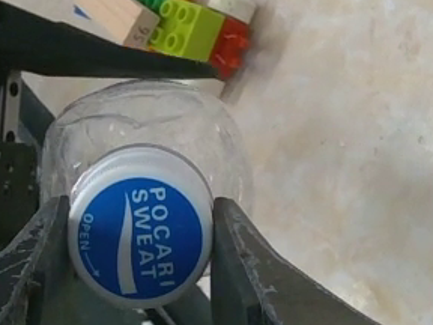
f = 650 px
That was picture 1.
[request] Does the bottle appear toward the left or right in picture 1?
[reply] left
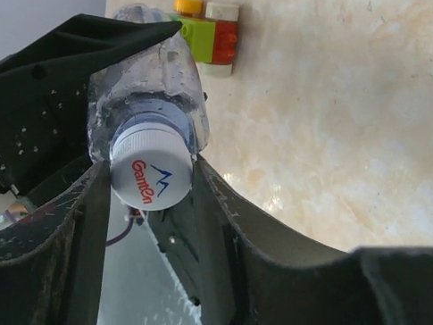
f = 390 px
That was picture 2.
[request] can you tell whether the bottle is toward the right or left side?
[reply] left
